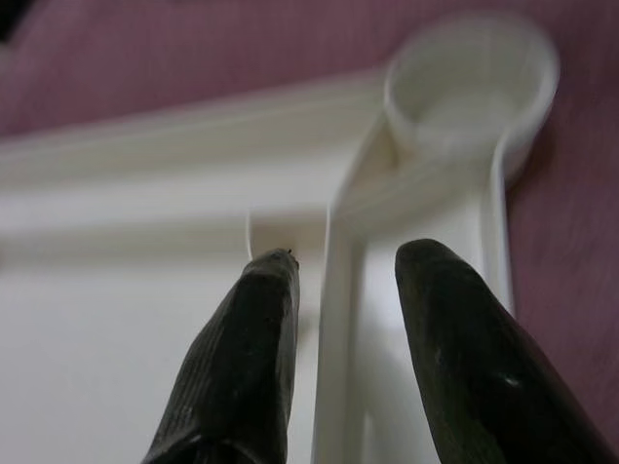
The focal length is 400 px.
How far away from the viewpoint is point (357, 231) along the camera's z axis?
0.507 ft

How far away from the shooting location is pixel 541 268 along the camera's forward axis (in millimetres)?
145

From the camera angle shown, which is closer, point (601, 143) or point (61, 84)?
point (601, 143)

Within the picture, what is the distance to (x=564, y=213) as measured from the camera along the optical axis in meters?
0.148

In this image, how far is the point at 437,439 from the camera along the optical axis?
69 mm

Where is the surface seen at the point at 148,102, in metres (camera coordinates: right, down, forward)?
(-0.114, -0.092, 0.282)

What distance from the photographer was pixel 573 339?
5.28 inches

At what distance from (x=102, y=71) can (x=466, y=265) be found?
343mm

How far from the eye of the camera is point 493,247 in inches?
5.59

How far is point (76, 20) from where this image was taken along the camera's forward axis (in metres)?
0.371

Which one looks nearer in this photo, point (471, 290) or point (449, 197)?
point (471, 290)

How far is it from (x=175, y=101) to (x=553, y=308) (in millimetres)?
247

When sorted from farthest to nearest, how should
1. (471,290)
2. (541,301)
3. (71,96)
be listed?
(71,96) > (541,301) > (471,290)

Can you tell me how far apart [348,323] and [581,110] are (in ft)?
0.416

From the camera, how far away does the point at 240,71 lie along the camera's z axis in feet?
0.833

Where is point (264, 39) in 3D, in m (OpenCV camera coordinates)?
(-0.029, -0.125, 0.256)

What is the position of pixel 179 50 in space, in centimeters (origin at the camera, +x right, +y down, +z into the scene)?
(-9.4, -13.2, 28.8)

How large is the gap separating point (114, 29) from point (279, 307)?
36.3cm

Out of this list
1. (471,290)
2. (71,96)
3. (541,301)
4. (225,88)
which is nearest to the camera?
(471,290)

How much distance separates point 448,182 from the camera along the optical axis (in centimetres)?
15.1

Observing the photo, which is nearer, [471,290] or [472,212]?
[471,290]

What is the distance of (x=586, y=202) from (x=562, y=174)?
14 mm

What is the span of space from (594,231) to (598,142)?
37 mm
